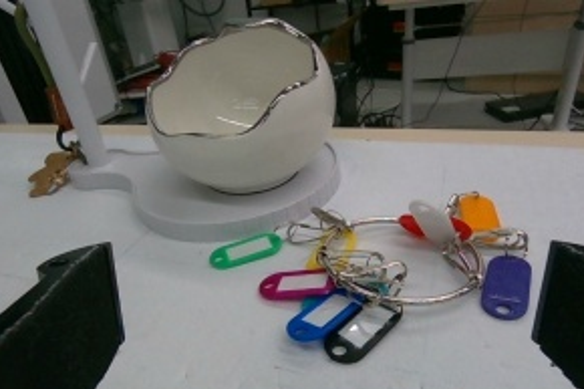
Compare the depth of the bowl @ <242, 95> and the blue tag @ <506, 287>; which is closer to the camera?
the blue tag

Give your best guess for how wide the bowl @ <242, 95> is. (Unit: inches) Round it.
5 in

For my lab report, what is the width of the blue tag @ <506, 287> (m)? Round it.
0.02 m

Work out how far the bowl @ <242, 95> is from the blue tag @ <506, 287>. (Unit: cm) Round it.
24 cm

